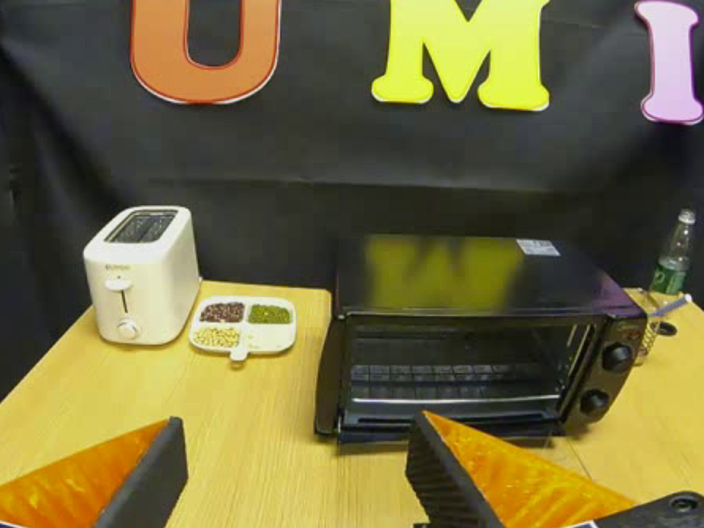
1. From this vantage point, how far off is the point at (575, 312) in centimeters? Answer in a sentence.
The depth at the point at (575, 312) is 45.8 cm.
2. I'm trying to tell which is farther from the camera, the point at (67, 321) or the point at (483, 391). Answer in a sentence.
For the point at (67, 321) versus the point at (483, 391), the deeper object is the point at (67, 321).
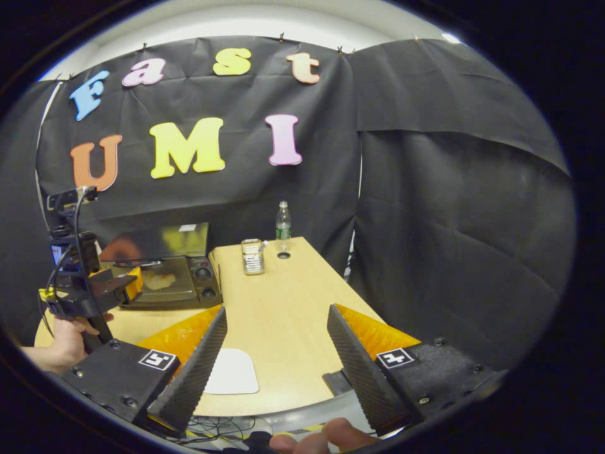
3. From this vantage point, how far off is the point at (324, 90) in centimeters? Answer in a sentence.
The depth at the point at (324, 90) is 87.5 cm.
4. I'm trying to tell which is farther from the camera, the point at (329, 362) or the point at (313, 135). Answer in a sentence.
For the point at (329, 362) versus the point at (313, 135), the deeper object is the point at (313, 135).
